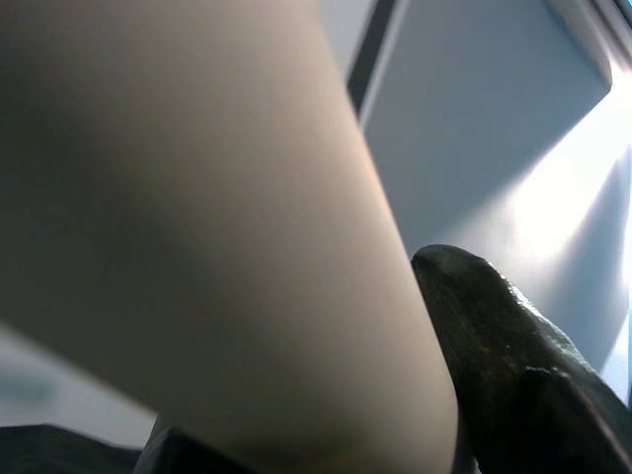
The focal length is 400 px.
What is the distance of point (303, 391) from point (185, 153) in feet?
0.17

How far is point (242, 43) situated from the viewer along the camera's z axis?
71mm

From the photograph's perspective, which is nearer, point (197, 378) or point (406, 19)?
point (197, 378)

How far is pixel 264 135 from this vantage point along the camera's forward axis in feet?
0.24

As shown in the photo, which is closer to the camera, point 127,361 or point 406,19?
point 127,361

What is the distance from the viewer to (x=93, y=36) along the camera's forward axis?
0.06 meters

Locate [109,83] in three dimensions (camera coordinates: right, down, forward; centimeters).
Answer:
(-3.4, -2.4, 6.5)

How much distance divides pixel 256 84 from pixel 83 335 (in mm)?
59

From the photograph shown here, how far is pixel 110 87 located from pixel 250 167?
0.03m

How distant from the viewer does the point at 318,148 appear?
3.13 inches

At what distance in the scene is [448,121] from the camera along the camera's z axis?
32.82 inches

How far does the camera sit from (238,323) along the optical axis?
7.7 centimetres

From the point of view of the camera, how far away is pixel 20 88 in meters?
0.06

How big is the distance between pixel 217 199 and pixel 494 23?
38.03 inches

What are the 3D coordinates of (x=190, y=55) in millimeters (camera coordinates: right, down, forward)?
(-21, -30, 67)

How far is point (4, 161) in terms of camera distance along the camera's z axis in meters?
0.07

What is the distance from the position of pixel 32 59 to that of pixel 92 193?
2.2cm

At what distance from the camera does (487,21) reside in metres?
0.84

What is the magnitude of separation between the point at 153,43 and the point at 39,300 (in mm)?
50

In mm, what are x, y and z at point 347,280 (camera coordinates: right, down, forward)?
(6, 10, 81)

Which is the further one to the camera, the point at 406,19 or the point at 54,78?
the point at 406,19
